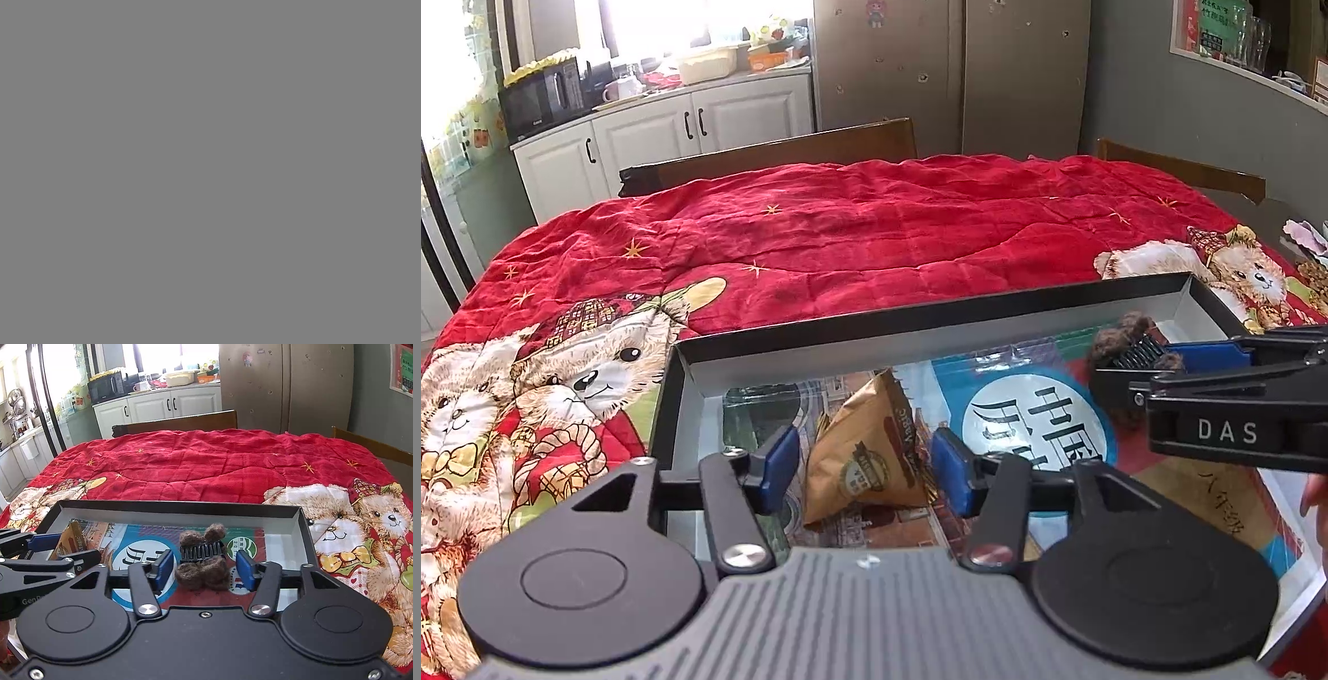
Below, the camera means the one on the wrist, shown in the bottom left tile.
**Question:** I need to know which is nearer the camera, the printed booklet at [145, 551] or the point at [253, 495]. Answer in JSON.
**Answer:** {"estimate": "printed booklet at [145, 551]"}

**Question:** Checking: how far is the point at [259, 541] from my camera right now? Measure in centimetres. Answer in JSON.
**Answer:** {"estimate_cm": 18.8}

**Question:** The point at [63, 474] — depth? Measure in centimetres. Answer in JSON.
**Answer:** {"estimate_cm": 38.0}

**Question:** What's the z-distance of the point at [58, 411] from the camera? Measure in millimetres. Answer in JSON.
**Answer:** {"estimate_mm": 1282}

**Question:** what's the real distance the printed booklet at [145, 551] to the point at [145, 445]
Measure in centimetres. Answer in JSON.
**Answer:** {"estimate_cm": 29.6}

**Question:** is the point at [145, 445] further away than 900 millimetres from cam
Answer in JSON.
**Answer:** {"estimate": false}

